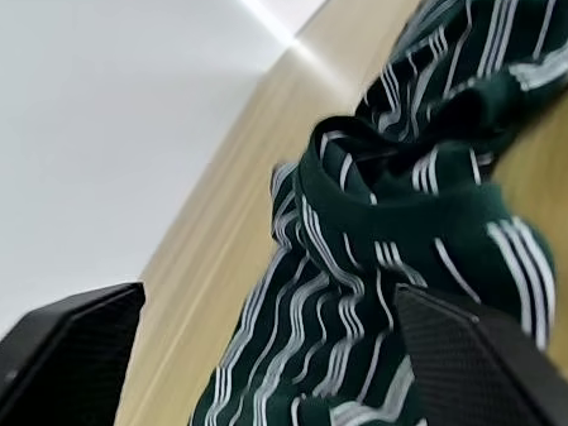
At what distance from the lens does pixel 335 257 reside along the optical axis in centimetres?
18.0

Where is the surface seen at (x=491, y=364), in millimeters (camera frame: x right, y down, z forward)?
(33, 24, 61)

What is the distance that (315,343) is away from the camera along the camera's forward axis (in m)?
0.195

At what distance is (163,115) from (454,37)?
59.3 centimetres

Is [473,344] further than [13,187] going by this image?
No

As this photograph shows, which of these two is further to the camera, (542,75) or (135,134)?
(135,134)

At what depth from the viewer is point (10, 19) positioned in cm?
61.7

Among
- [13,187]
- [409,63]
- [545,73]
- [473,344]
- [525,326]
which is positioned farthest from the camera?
[13,187]

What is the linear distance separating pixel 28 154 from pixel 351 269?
1.957 ft

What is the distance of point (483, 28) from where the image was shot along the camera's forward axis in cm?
21.8

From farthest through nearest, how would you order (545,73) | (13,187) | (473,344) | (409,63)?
1. (13,187)
2. (409,63)
3. (545,73)
4. (473,344)

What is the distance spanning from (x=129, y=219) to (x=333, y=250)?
1.794 feet

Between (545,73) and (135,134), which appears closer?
(545,73)

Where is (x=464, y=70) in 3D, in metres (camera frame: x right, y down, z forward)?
(0.096, -0.076, 0.218)

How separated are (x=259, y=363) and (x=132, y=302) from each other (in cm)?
15.8

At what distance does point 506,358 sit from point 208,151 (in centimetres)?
73.1

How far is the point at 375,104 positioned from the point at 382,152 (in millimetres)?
77

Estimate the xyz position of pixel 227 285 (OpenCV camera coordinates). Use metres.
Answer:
(-0.057, 0.072, 0.372)

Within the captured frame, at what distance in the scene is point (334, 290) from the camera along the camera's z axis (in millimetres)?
200

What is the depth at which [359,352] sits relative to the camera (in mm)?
165

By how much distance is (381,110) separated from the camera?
0.860 feet

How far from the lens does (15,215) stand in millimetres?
551

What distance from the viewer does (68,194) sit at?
0.598 m
